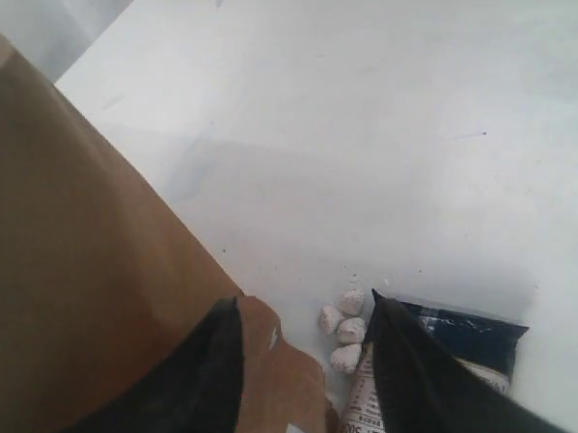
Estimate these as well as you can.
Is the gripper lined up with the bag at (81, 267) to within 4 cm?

No

